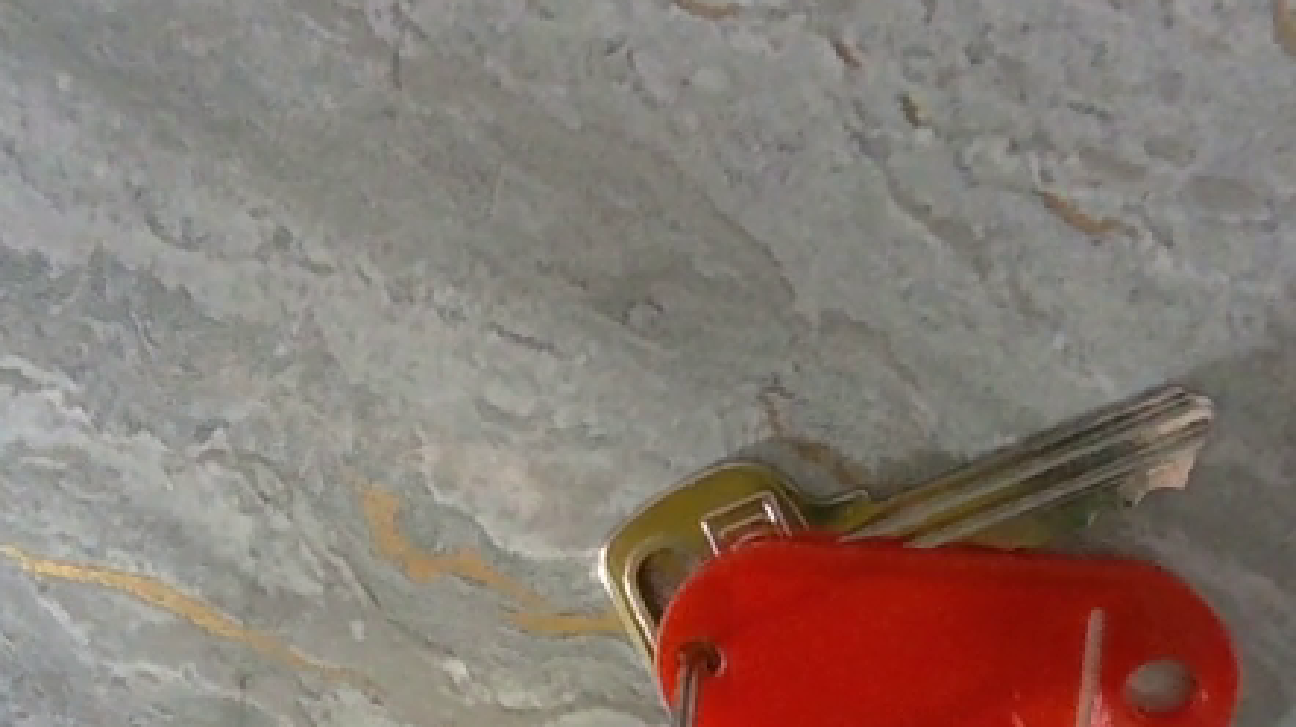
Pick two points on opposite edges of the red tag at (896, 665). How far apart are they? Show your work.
Actual span ≈ 4.9 cm
Edge pixels: (657, 649), (1239, 689)
Apparent span = √((1239 − 657)² + (689 − 649)²) = 583 px
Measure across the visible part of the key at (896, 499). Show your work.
Actual span ≈ 5.4 cm
Edge pixels: (601, 583), (1211, 411)
Apparent span = √((1211 − 601)² + (583 − 411)²) = 634 px
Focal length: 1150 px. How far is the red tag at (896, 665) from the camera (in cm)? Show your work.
Distance = focal length × actual span / apparent span = 1150 × 4.9 / 583 = 9.7 cm
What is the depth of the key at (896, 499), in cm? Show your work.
Distance = focal length × actual span / apparent span = 1150 × 5.4 / 634 = 9.8 cm
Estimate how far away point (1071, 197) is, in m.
0.092
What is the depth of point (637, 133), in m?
0.097
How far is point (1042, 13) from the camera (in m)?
0.089
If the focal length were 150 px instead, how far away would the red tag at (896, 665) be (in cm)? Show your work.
Distance = focal length × actual span / apparent span = 150 × 4.9 / 583 = 1.3 cm
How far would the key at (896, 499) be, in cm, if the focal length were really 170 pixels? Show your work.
Distance = focal length × actual span / apparent span = 170 × 5.4 / 634 = 1.4 cm
